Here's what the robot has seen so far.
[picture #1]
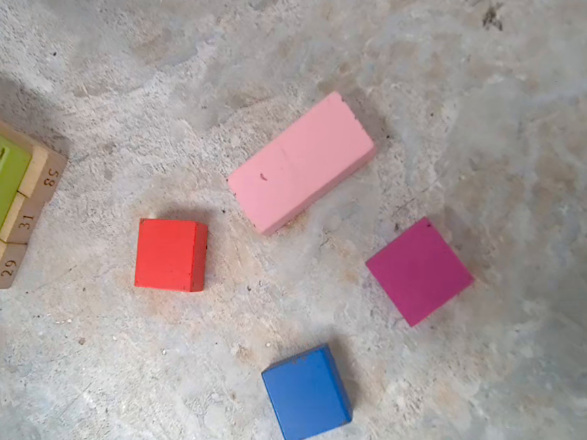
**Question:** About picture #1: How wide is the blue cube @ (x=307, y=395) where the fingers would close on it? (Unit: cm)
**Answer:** ~3.1 centimeters

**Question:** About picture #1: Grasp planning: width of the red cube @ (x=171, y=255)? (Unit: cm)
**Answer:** ~3.2 centimeters

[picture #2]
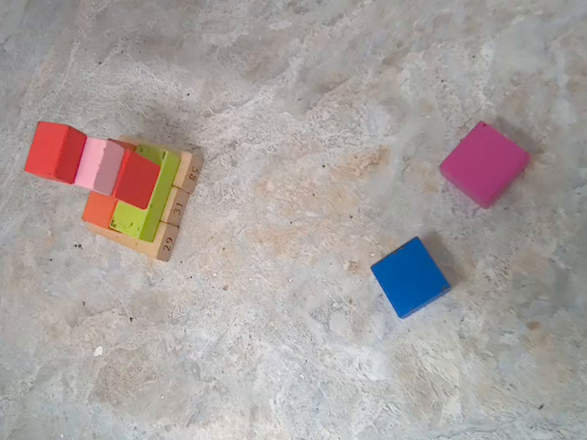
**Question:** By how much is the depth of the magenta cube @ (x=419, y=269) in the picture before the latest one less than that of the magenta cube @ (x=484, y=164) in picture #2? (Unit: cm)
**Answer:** 5.0 centimeters

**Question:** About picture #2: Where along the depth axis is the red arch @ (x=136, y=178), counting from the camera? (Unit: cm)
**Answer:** ~28.3 centimeters

